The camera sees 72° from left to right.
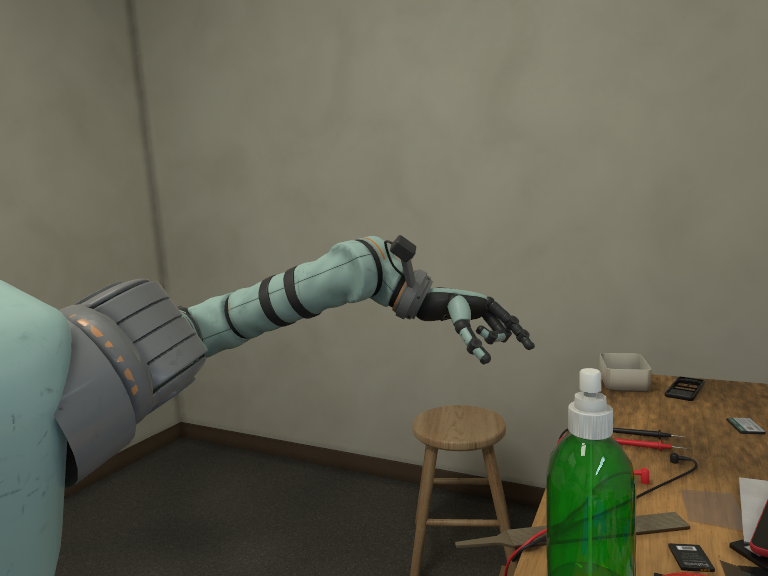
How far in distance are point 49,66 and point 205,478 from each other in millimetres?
1825

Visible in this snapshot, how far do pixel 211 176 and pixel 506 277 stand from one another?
1407 mm

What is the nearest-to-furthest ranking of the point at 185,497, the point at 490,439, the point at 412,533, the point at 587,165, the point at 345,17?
the point at 490,439 < the point at 587,165 < the point at 412,533 < the point at 345,17 < the point at 185,497

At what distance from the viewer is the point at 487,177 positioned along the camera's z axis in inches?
73.09

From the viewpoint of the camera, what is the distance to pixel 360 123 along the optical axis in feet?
6.70

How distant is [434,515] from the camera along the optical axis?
1954 millimetres

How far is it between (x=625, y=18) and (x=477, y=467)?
5.278 ft

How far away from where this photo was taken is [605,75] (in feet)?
5.39

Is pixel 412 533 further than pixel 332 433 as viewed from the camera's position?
No

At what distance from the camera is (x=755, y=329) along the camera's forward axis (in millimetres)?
1574

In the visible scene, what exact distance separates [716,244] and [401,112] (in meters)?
1.12

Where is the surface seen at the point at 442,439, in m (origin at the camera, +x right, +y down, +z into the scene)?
(0.170, 0.441, 1.554)

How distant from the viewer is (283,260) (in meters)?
2.31

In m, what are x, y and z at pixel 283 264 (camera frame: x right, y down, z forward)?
(-0.437, -0.102, 2.316)

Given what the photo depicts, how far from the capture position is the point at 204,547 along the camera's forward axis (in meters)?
1.84

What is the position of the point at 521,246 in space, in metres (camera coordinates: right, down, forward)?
(0.475, -0.143, 1.843)

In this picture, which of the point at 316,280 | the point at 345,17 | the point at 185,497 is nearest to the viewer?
the point at 316,280

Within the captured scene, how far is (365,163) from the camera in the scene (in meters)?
2.06

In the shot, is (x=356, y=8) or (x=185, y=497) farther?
(x=185, y=497)

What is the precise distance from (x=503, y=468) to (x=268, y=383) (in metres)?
1.11

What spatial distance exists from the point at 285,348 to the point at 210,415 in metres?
0.64

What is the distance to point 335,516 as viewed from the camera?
1985mm

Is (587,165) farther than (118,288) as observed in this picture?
Yes
